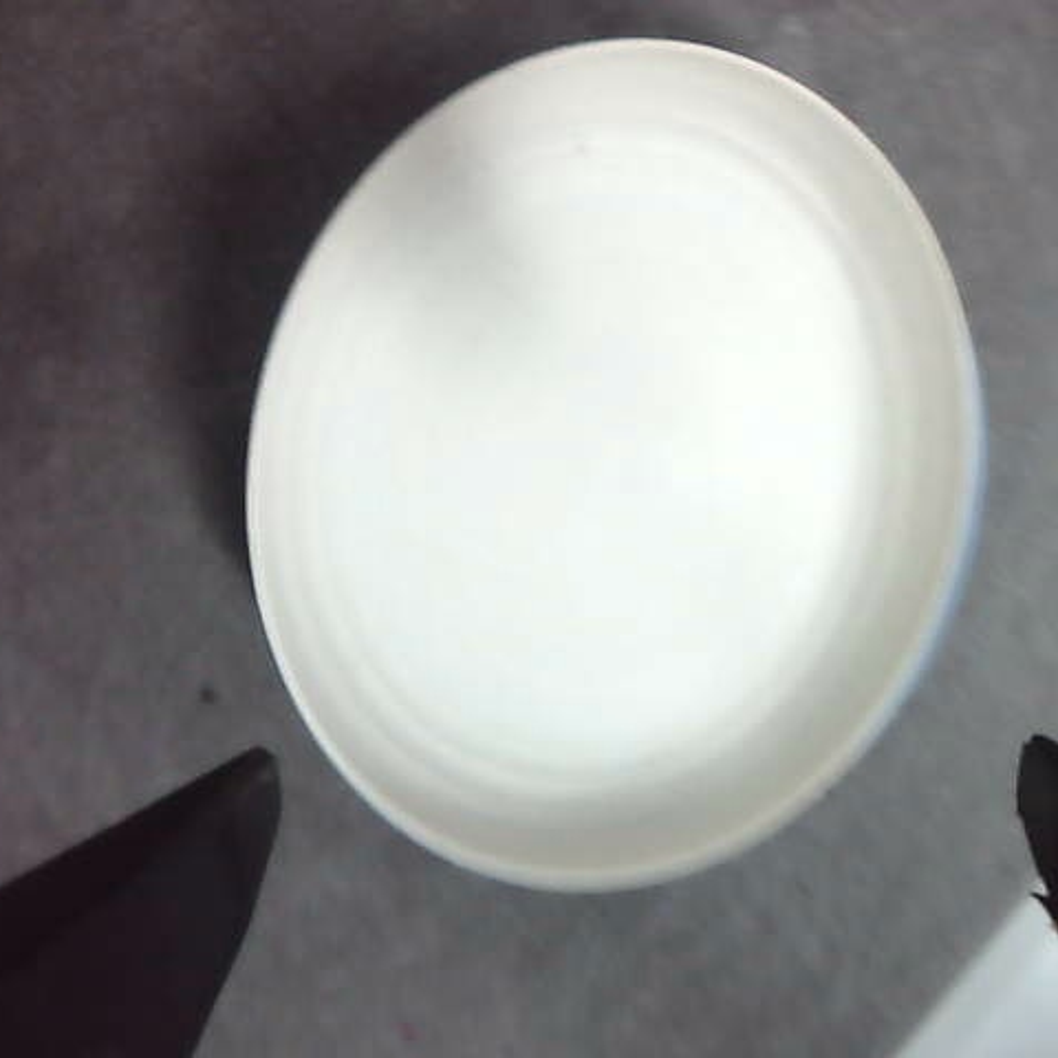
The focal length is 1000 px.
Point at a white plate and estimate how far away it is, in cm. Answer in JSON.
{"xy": [605, 441], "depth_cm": 26.8}
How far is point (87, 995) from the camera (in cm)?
8.7
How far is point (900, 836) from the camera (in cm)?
34.5
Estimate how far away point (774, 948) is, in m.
0.33
